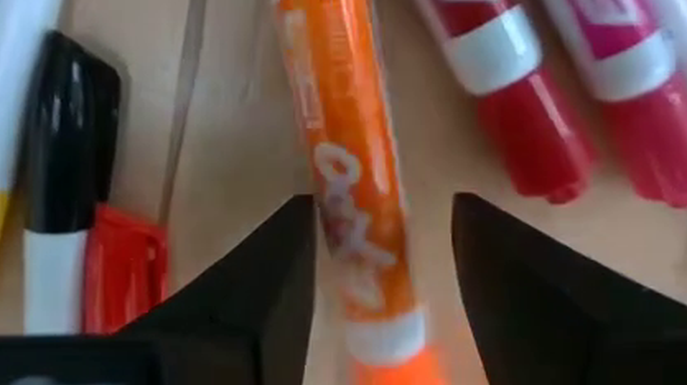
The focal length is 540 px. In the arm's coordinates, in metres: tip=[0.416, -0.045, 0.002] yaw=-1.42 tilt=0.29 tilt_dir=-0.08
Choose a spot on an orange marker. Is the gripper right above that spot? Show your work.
Orange marker: pixel (341, 168)
Going straight down, the gripper lands at: (394, 225)
Offset right in the image ~ -0.012 m
Offset up in the image ~ 0.013 m
Image right, in the arm's axes = (cos(yaw), sin(yaw)) = (cos(-1.42), sin(-1.42)) = (0.150, -0.989)
Image up, in the arm's axes = (-sin(yaw), cos(yaw)) = (0.989, 0.150)
Move = offset right * image right + offset up * image up = -0.012 * (0.150, -0.989) + 0.013 * (0.989, 0.150) = (0.011, 0.014) m
Target = tip + move = (0.416, -0.045) + (0.011, 0.014) = (0.427, -0.031) m
Distance to move = sqrt(0.011**2 + 0.014**2) = 0.018 m
Lined up (within 0.02 m)? 0.018 < 0.02, so yes
